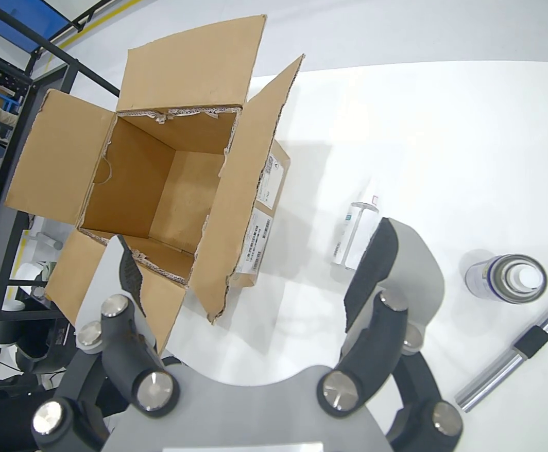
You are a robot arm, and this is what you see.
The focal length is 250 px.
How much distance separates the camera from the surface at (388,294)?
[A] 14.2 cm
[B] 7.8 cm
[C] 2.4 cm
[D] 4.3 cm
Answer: B
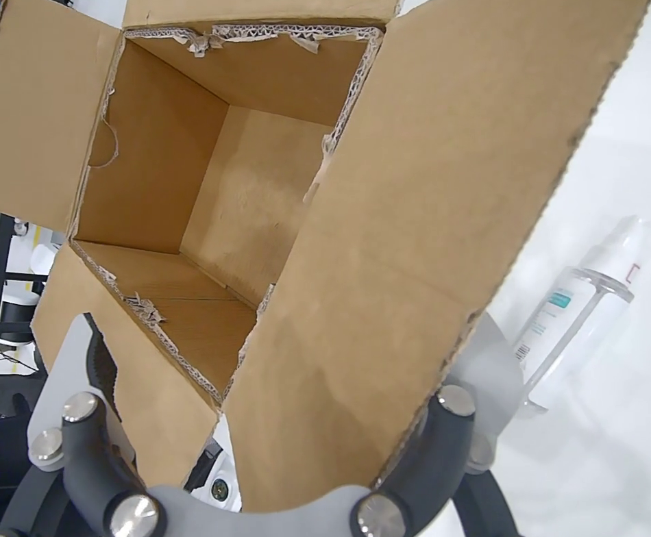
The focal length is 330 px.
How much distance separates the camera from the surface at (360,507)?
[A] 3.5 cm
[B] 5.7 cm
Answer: B
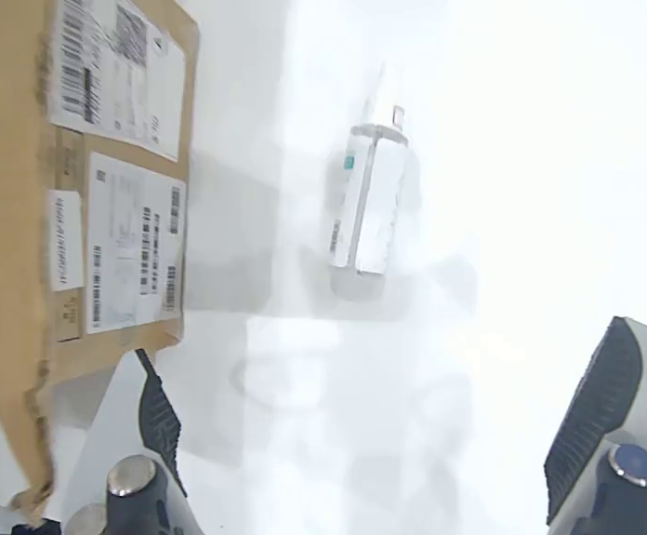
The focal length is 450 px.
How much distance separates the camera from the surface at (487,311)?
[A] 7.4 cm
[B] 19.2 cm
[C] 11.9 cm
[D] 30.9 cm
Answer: D
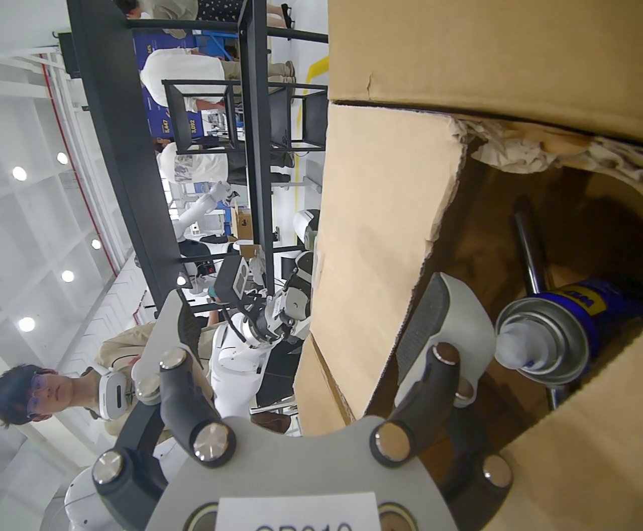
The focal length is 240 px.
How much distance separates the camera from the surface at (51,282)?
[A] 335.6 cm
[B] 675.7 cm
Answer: A
